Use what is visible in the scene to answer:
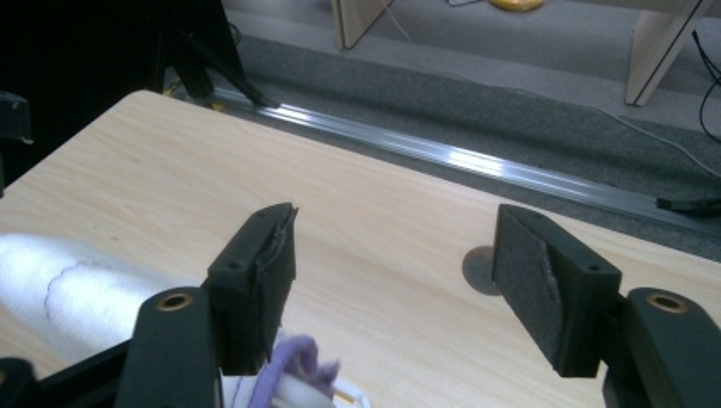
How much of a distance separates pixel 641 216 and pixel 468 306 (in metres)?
1.03

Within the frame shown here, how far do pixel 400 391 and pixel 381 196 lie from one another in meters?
0.19

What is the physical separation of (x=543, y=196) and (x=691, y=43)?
1.08 meters

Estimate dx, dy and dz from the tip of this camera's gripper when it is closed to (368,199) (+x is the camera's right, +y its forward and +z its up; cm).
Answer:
(0.0, 27.6, 1.1)

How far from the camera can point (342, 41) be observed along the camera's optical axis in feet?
5.44

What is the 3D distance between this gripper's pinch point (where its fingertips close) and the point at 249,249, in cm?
4.9

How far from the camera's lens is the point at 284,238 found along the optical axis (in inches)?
3.40

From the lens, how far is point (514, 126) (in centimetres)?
130.6

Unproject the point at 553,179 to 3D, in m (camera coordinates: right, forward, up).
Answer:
(0.602, 1.145, 0.076)

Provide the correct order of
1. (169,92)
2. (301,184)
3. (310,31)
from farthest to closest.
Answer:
(310,31) → (169,92) → (301,184)

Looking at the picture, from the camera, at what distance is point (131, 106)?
524mm

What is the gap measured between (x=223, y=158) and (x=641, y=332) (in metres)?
0.44

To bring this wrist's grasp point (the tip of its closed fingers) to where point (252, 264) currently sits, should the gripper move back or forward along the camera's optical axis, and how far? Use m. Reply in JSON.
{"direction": "back", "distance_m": 0.042}

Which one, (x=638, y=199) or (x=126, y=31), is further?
(x=126, y=31)

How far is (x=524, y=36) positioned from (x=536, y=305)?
73.58 inches

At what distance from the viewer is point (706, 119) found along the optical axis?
4.081ft

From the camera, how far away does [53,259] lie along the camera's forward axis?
13.7 centimetres

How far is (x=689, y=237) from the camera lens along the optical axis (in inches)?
39.69

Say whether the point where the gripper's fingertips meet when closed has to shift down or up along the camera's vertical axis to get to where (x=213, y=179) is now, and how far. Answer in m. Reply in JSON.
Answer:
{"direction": "up", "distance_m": 0.035}

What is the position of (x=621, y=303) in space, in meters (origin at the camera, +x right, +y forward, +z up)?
(0.048, 0.067, -0.018)

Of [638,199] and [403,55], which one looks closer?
[638,199]

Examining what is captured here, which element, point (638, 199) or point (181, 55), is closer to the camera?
point (638, 199)

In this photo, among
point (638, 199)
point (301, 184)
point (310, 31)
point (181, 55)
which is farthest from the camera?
point (310, 31)

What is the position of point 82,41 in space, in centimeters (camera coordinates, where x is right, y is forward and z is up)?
(-83.3, 110.3, 48.8)

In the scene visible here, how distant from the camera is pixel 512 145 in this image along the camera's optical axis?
1.26 m

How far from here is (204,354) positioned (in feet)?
0.17

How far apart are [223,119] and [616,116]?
1.36 meters
